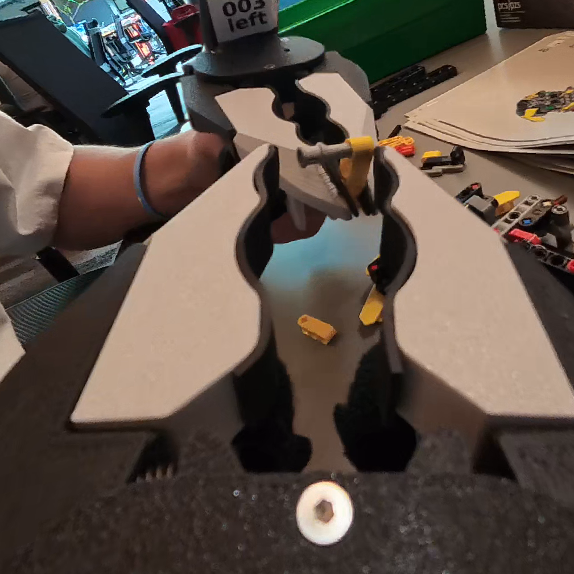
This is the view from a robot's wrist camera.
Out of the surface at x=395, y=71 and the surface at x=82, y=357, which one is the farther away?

I think the surface at x=395, y=71.

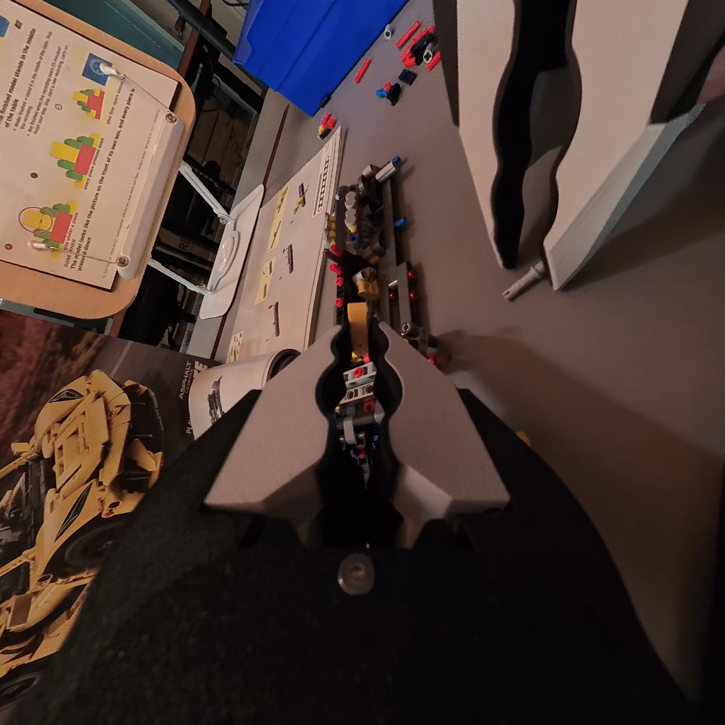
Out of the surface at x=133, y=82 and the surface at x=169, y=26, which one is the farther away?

I think the surface at x=169, y=26.

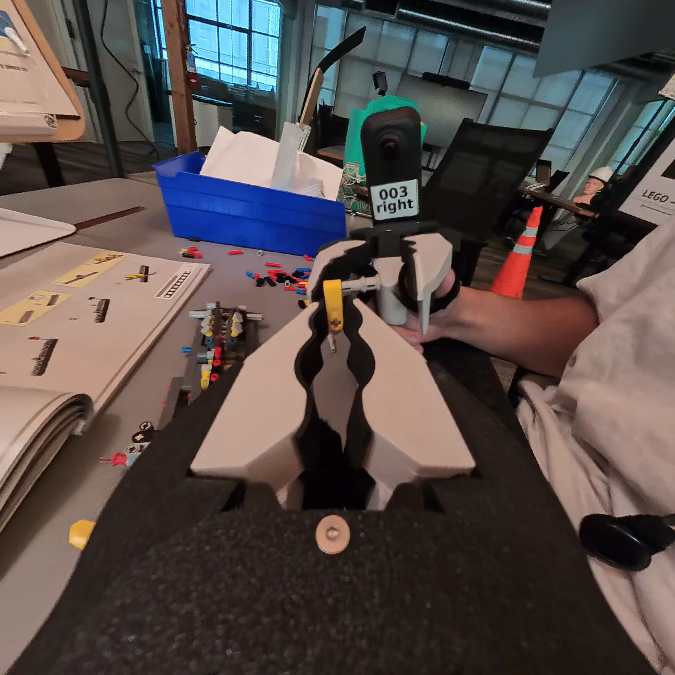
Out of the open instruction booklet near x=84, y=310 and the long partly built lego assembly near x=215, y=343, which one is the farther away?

I think the open instruction booklet.

